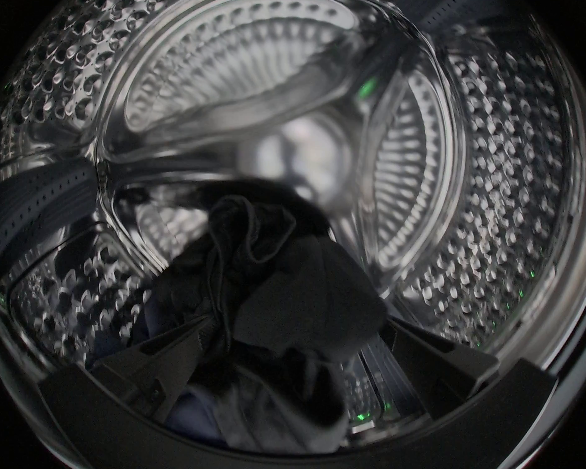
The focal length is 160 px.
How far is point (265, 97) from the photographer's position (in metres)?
0.109

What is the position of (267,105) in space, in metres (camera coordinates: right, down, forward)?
(-0.021, -0.106, 0.111)

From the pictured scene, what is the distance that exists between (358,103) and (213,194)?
161 mm

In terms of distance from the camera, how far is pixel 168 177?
0.459 ft

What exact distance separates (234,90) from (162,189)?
0.126 metres

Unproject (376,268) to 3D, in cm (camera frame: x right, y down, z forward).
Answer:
(12.8, 5.2, 23.1)

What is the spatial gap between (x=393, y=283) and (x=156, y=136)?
0.372 metres

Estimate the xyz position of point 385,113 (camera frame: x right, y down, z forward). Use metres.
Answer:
(0.090, -0.119, 0.123)

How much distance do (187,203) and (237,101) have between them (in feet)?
0.373

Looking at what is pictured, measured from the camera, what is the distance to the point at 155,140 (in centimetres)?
12.3

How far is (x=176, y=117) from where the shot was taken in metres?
0.115

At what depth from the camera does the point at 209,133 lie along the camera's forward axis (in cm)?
12.0

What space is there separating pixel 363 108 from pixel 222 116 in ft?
0.409

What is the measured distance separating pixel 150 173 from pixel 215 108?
10.3cm

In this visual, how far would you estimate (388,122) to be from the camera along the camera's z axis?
0.128 m

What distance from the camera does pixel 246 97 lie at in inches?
4.26

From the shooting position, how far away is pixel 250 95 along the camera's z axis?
108mm

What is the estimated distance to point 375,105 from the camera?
0.117 metres
